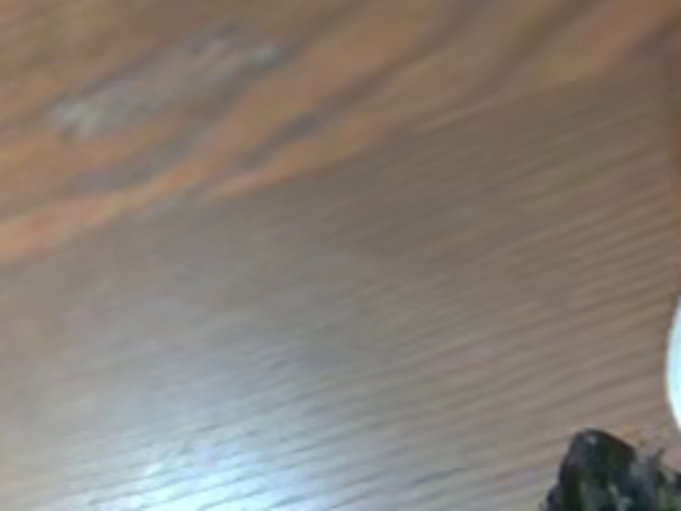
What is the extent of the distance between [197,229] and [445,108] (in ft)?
0.300

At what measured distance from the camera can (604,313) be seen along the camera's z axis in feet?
0.991

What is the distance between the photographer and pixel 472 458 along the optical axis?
30.7 centimetres

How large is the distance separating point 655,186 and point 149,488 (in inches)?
7.67

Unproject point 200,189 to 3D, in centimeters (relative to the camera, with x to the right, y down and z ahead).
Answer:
(-4.9, -2.3, 30.1)

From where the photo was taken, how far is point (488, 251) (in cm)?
30.1

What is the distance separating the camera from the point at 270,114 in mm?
298

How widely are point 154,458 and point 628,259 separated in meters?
0.170

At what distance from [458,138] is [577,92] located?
0.038 metres

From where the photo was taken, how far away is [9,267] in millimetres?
304

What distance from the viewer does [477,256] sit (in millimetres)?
301

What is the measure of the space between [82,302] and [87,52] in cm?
9.0

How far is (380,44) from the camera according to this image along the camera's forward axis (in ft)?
0.971

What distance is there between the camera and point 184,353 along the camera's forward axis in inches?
12.03

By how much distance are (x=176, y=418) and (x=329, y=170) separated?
0.102 meters

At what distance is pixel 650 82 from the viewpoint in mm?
296

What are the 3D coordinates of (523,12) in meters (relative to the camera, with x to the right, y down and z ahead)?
(0.056, -0.078, 0.295)

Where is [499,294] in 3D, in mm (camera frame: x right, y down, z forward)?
(49, 12, 302)
